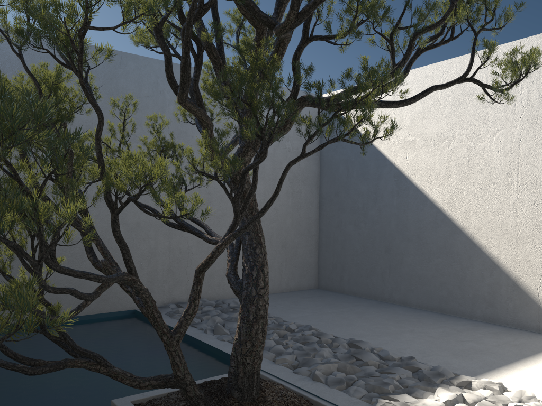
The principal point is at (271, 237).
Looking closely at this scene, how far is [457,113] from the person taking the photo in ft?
16.2

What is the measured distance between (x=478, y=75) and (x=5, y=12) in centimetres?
438

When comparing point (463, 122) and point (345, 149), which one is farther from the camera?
point (345, 149)

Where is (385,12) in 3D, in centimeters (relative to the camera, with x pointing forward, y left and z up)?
(181, -44, 87)

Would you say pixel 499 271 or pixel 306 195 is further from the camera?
pixel 306 195

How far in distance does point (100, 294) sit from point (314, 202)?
5.26 metres

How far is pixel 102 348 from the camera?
3.85m

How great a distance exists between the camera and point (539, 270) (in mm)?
4334

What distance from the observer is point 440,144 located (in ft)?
16.8

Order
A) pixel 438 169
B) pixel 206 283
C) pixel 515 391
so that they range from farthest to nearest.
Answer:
1. pixel 206 283
2. pixel 438 169
3. pixel 515 391

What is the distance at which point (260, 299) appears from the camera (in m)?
2.41

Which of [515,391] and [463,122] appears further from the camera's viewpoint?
[463,122]

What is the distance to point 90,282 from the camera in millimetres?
4839

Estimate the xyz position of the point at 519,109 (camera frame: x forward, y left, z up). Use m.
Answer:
(4.44, -2.36, 1.21)

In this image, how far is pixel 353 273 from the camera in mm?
6183

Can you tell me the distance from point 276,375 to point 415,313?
8.36ft

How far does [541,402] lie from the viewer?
267 cm

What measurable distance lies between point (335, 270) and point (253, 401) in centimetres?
414

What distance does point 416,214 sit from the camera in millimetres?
5389

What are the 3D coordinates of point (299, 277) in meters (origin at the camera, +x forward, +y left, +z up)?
(6.54, -0.40, -0.57)

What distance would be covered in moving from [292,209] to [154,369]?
11.5 ft

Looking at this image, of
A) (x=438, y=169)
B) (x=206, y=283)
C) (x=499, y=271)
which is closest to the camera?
(x=499, y=271)

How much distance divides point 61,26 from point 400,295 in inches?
195
